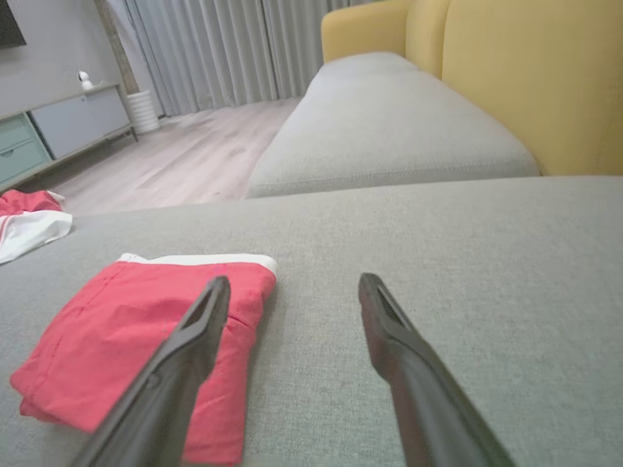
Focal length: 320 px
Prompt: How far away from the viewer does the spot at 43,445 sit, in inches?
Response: approx. 7.2 in

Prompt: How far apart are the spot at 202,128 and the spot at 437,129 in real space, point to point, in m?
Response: approx. 2.705 m

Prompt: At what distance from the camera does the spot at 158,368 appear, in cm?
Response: approx. 6.6 cm

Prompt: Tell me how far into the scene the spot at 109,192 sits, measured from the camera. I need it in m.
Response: approx. 1.784 m

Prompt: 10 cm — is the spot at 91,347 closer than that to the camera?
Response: no

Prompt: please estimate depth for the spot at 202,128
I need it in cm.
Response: approx. 294.4 cm

